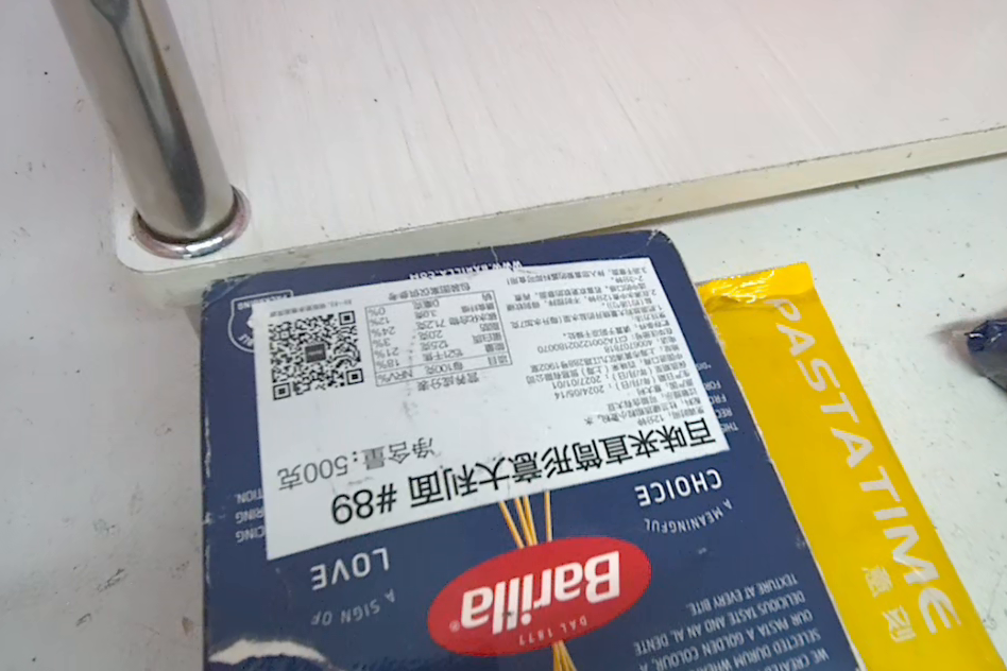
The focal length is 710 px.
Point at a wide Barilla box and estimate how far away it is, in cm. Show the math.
Location: (521, 588)
Endpoints: (207, 641), (831, 602)
Apparent size = √((831 - 207)² + (641 - 602)²) = 625 px
True size ≈ 13.9 cm
Distance = focal length × true size / apparent size = 710 × 13.9 / 625 = 15.8 cm
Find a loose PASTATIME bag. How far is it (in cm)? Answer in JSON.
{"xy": [851, 478], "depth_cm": 23.6}
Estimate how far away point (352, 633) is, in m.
0.15
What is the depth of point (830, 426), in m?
0.25
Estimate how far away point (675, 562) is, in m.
0.17
